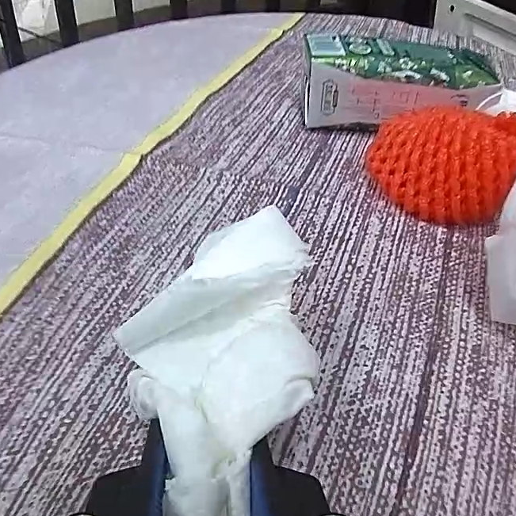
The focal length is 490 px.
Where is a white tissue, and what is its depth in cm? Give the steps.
Location: (221, 352)
Edge pixels: (136, 409), (312, 391)
Size in the image = sqrt((312 - 136)^2 + (409 - 391)^2) = 177 px
Actual size: about 4.7 cm
Distance from the camera = focal length * actual size / size in the image = 490 * 4.7 / 177 = 13.0 cm
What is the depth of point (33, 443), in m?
0.15
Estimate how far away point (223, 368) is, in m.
0.12
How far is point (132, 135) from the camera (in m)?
0.28
